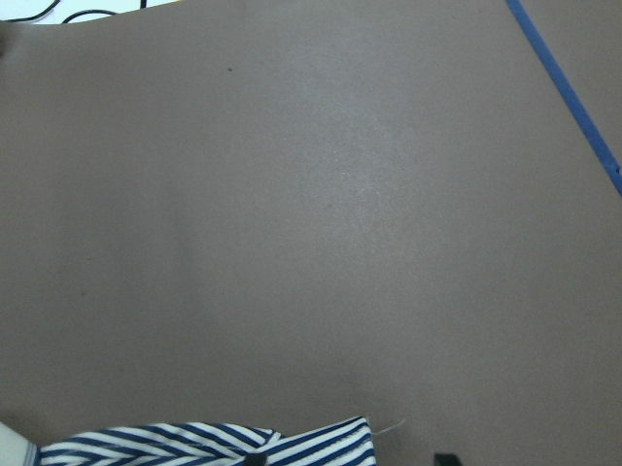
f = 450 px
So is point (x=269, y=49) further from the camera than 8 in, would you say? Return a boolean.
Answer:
true
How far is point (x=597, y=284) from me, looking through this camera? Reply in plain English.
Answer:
I'd say 9.9 in.
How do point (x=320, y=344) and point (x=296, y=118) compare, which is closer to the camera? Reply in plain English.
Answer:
That would be point (x=320, y=344).
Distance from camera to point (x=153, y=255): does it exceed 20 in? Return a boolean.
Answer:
false
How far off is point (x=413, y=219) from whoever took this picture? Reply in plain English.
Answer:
Roughly 10.7 in from the viewpoint.
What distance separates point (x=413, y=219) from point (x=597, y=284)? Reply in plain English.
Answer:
Approximately 4.2 in.
